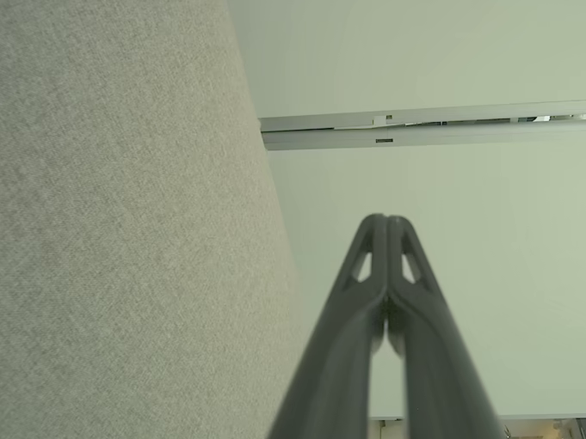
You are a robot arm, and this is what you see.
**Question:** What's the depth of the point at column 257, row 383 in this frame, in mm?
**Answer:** 419

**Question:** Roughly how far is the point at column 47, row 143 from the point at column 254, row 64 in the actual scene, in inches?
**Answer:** 25.1

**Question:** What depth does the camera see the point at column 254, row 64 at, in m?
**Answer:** 0.782

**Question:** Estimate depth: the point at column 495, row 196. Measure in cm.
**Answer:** 82.6

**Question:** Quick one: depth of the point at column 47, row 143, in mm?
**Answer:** 198

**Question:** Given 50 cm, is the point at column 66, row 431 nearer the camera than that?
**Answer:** Yes.

